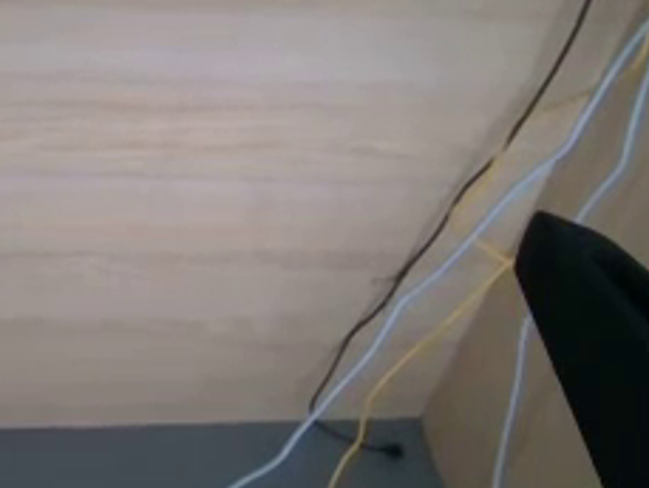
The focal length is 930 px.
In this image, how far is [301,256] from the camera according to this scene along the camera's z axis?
1.05 meters

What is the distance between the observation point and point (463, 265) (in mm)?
1127

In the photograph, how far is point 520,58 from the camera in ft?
3.10

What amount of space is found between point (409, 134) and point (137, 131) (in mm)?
268

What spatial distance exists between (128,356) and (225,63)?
1.321ft

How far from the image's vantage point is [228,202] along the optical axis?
3.173 feet

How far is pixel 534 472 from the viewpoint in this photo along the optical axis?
3.626ft

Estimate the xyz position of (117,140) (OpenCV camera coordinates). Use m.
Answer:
(-0.190, -0.095, 0.871)

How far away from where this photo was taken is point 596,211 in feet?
3.31

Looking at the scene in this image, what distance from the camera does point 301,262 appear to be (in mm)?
1059

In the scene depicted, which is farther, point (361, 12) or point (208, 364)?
point (208, 364)

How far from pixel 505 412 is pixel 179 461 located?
0.39m

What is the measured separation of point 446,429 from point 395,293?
0.23 meters

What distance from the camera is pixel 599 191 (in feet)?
3.29

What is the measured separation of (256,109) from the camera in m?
0.89

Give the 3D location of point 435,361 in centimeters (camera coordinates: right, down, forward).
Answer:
(13.0, 14.9, 124.9)

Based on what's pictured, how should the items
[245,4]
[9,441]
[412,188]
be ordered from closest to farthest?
1. [245,4]
2. [412,188]
3. [9,441]

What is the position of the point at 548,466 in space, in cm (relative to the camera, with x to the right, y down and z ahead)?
(22.8, 23.7, 108.4)

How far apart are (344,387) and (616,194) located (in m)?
0.42

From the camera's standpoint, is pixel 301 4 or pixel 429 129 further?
pixel 429 129

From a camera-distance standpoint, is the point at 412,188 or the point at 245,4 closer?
the point at 245,4

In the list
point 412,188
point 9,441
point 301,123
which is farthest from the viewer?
point 9,441

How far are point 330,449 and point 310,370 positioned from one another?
12.2 centimetres
